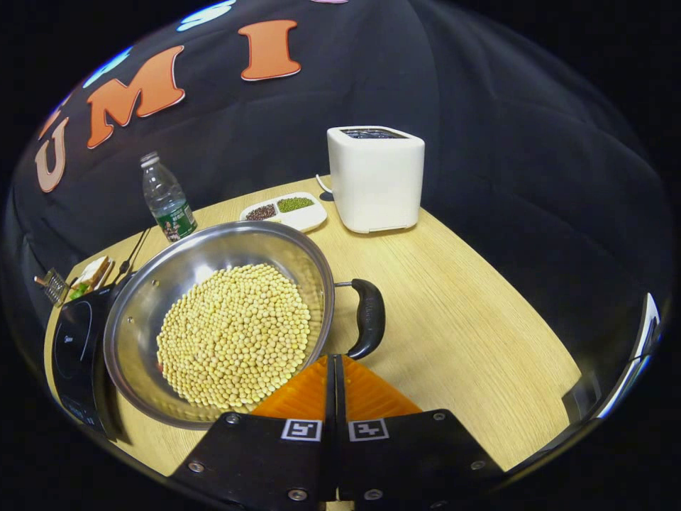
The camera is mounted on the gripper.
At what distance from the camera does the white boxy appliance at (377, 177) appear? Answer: Looks like 27.1 centimetres.
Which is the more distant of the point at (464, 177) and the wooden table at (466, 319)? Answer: Looks like the point at (464, 177).
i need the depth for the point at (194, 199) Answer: Its depth is about 55.0 centimetres.
